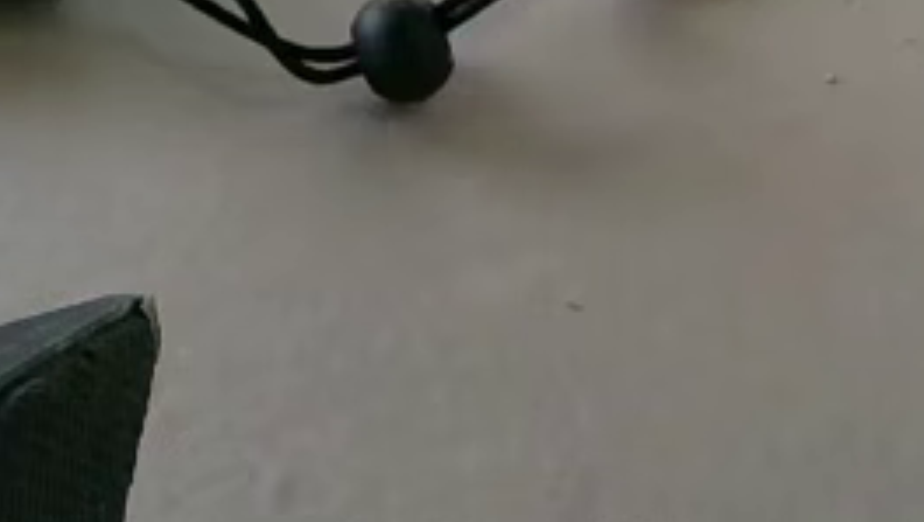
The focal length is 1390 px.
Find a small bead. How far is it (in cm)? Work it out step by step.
Position in the image: (407, 57)
Endpoints: (358, 67), (444, 28)
Size in pixels = sqrt((444 - 358)**2 + (67 - 28)**2) = 94 px
Physical size ~ 1.3 cm
Distance = focal length * physical size / size in pixels = 1390 * 1.3 / 94 = 19.2 cm
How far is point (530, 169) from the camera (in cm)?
17.8
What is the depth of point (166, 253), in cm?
16.3
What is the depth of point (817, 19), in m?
0.20
